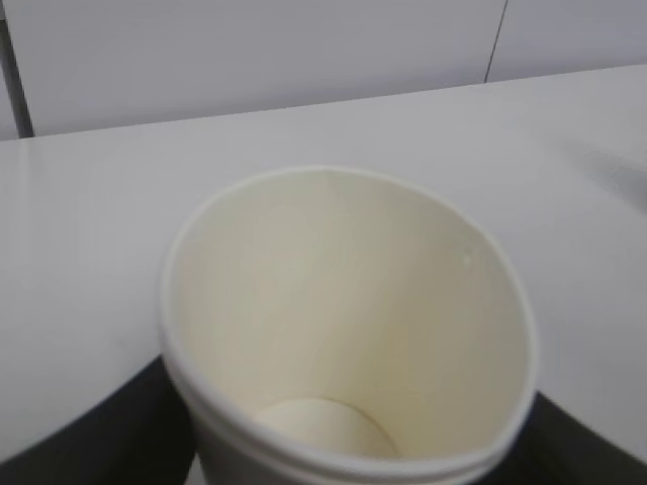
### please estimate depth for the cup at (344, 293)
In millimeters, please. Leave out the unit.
127

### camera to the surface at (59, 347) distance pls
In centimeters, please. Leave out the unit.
17

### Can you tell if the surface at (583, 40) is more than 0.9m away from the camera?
no

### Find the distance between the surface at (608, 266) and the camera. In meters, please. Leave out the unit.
0.24

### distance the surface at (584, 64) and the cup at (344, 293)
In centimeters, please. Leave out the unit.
53

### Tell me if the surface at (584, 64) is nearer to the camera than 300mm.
no

